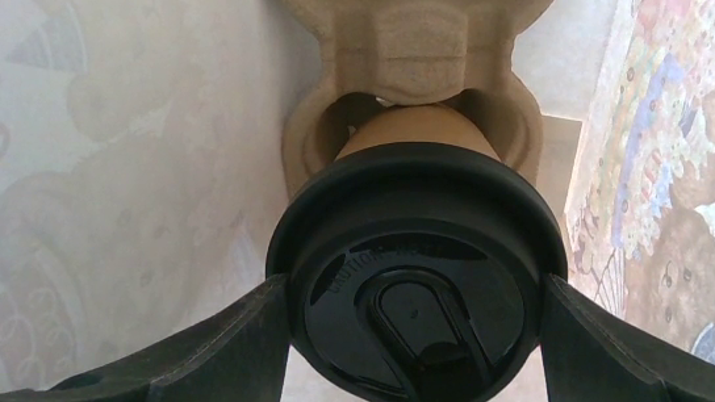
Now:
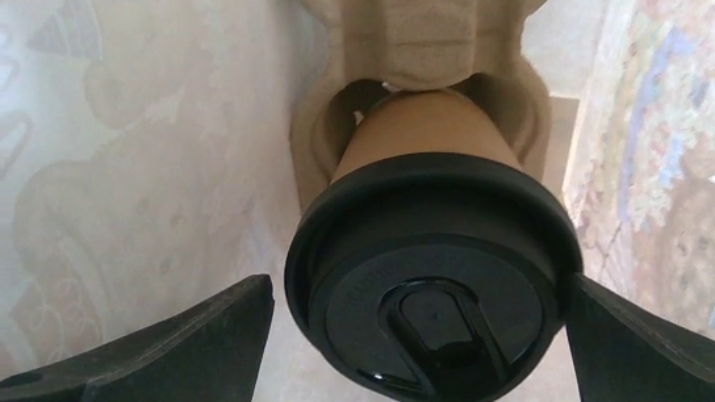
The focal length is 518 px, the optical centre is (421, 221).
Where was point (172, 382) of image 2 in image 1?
on the gripper
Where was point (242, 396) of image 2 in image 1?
on the gripper
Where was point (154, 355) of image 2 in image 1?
on the gripper
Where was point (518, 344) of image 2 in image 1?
moved
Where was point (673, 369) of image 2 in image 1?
on the gripper
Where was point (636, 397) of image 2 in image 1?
on the gripper
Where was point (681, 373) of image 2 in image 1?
on the gripper
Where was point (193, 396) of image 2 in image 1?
on the gripper
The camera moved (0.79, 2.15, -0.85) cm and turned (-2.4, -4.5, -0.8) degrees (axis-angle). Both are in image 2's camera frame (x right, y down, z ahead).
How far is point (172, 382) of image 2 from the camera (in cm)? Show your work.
In image 1: it moves with the camera, so can't triangulate
Depth ≈ 9.2 cm
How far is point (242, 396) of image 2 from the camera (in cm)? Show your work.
In image 1: it moves with the camera, so can't triangulate
Depth ≈ 12.7 cm
